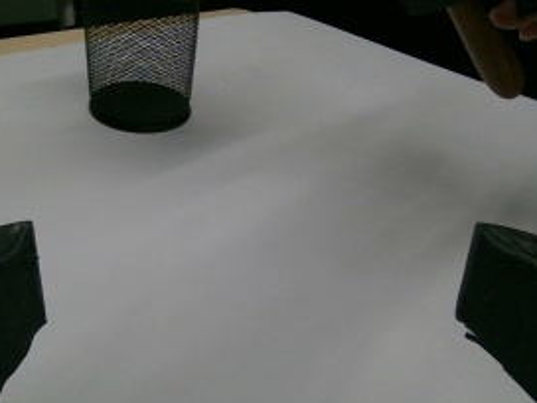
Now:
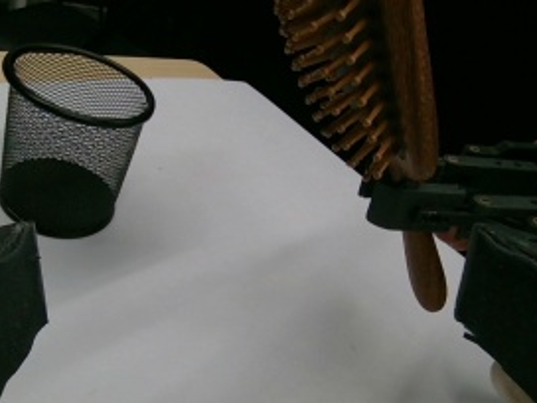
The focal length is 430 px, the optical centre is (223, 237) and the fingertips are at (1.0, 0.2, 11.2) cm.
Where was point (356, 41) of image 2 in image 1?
out of view
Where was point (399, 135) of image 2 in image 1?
out of view
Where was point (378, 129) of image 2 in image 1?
out of view
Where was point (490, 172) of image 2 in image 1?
out of view
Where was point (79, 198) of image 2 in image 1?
[157, 102]
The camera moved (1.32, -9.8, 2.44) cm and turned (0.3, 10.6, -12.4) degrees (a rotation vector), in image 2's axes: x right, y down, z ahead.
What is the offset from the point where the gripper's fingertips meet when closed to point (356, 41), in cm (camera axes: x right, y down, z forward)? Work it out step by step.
Same point in image 1: out of view, so can't triangulate
Estimated depth ~ 14.2 cm
Right of the camera = (x - centre x) * depth / focal length = (356 - 223) * 14.2 / 430 = 4.4 cm
Down from the camera = (y - centre y) * depth / focal length = (41 - 237) * 14.2 / 430 = -6.5 cm
Offset = (right, down, depth) - fingertips = (4.4, -6.5, 14.2) - (1.0, 0.2, 11.2) = (3.4, -6.7, 3.0) cm
Between the fingers? no
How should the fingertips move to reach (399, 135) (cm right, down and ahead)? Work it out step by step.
Same point in image 1: out of view, so can't triangulate
Estimated depth ~ 15.9 cm
Right of the camera = (x - centre x) * depth / focal length = (399 - 223) * 15.9 / 430 = 6.5 cm
Down from the camera = (y - centre y) * depth / focal length = (135 - 237) * 15.9 / 430 = -3.8 cm
Offset = (right, down, depth) - fingertips = (6.5, -3.8, 15.9) - (1.0, 0.2, 11.2) = (5.5, -4.0, 4.7) cm
Between the fingers? no
